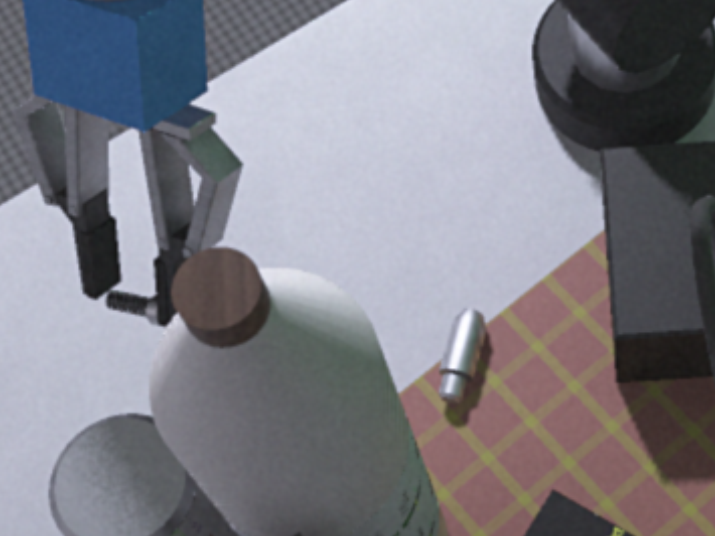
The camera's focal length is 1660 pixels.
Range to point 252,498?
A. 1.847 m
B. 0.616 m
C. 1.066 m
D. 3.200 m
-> B. 0.616 m
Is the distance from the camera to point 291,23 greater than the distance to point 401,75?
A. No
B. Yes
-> B. Yes
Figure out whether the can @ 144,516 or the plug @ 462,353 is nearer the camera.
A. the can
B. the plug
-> A. the can
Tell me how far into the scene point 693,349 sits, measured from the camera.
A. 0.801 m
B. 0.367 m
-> A. 0.801 m
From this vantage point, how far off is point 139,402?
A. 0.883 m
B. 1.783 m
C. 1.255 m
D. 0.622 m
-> A. 0.883 m
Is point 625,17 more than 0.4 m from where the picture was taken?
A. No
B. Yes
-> B. Yes
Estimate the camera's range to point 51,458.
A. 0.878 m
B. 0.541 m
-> A. 0.878 m
